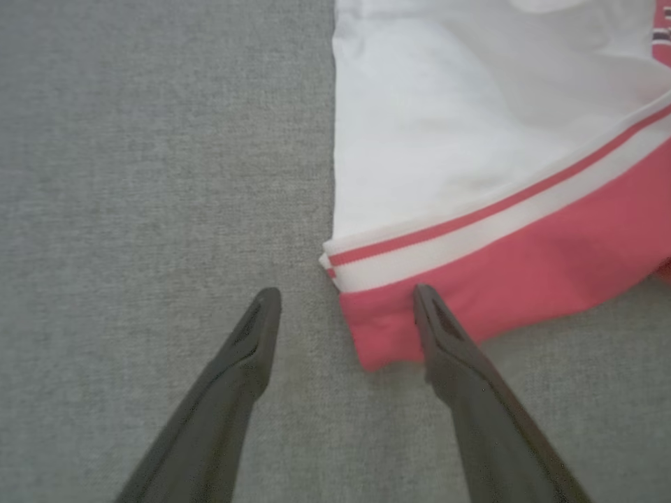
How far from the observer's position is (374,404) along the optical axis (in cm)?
11.5

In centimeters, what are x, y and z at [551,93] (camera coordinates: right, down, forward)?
(8.7, -6.3, 13.4)

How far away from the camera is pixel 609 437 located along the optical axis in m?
0.122

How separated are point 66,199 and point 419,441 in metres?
0.150

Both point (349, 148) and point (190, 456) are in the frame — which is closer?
point (190, 456)

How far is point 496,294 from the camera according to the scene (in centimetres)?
11.7

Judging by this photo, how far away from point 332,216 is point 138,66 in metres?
0.097

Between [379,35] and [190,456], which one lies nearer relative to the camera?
[190,456]

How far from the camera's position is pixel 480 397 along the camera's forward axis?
0.225 ft

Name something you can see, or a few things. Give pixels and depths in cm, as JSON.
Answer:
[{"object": "jersey", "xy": [528, 279], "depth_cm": 11.9}]

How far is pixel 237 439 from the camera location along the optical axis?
6.9 cm

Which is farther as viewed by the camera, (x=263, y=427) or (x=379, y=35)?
(x=379, y=35)

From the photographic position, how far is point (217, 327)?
11.5 centimetres

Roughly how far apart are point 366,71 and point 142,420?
0.499 ft

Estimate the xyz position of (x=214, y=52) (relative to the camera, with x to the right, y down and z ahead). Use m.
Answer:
(-0.049, -0.080, 0.140)

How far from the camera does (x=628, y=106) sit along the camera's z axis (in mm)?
130

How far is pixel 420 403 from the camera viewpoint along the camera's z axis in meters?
0.117

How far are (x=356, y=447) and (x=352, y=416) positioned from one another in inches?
0.42
